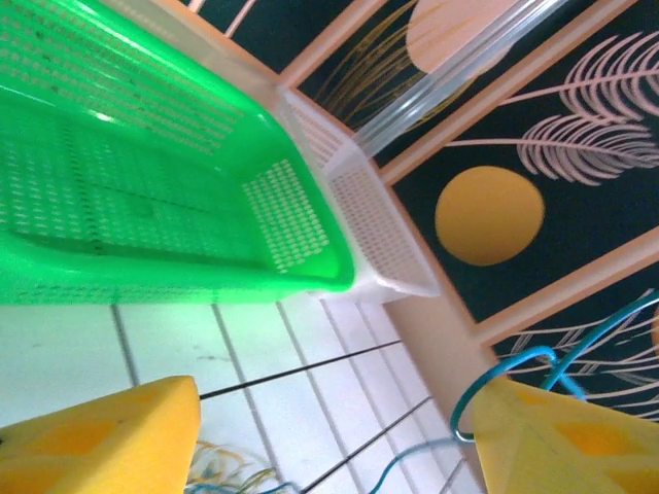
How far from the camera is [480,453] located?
90mm

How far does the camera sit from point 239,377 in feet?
1.182

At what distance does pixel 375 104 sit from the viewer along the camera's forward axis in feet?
2.508

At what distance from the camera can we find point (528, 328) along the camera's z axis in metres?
0.663

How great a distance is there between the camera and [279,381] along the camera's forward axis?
0.398m

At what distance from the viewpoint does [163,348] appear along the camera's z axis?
1.031 ft

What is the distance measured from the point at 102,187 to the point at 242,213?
17.8 centimetres

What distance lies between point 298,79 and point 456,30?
29.1 cm

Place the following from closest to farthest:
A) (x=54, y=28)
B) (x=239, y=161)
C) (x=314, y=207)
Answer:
(x=54, y=28) < (x=314, y=207) < (x=239, y=161)

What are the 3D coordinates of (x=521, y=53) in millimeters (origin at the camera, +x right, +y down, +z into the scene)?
(340, -344, 706)

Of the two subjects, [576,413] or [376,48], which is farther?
[376,48]

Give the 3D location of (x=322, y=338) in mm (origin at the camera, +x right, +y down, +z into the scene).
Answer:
(-6, 110, 505)

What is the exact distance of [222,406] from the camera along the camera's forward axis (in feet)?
1.078

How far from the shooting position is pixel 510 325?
677 millimetres

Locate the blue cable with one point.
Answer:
(507, 362)

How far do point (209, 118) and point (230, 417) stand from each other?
12.60 inches

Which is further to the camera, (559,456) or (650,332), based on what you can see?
(650,332)

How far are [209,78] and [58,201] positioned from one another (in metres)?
0.203
